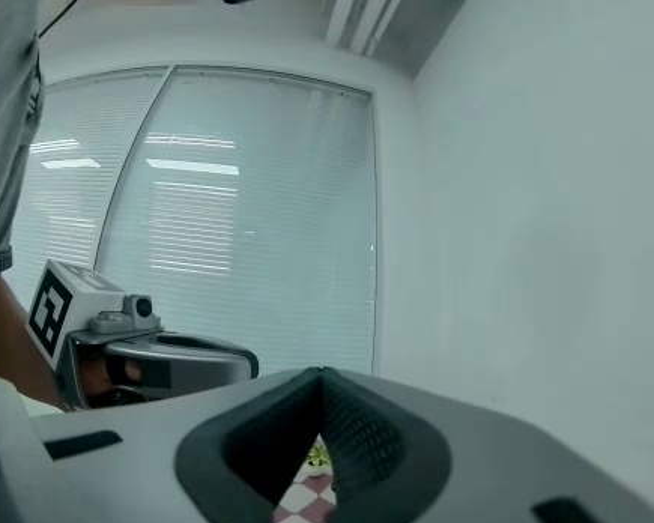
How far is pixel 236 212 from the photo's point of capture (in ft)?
2.558

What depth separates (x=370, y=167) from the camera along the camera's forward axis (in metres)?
0.944

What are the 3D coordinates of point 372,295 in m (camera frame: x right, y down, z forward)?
(0.169, 0.126, 0.839)

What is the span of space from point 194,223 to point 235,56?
944 mm

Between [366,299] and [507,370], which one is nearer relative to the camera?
[507,370]

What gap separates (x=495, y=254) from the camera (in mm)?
637

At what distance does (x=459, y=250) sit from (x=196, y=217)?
97.6 cm

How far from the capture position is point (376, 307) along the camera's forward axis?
0.830 meters

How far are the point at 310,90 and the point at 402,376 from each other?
4.351 feet

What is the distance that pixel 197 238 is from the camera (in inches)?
28.81

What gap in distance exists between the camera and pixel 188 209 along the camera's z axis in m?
0.740

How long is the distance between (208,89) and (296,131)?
497mm

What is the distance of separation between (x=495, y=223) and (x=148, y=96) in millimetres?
1526

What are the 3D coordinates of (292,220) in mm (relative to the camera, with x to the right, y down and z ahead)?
(-126, -152, 822)

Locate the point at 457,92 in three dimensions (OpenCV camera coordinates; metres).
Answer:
(0.576, -0.737, 0.788)

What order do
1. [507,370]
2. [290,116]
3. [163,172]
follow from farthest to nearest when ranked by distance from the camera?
[290,116] > [163,172] > [507,370]

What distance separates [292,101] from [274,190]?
1.600 ft

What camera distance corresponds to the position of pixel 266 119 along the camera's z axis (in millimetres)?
879

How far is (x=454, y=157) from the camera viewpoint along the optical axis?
833 mm

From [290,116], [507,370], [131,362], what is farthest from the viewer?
[290,116]

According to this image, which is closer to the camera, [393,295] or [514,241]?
[514,241]

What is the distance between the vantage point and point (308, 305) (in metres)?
0.780

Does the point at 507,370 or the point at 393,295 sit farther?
the point at 393,295
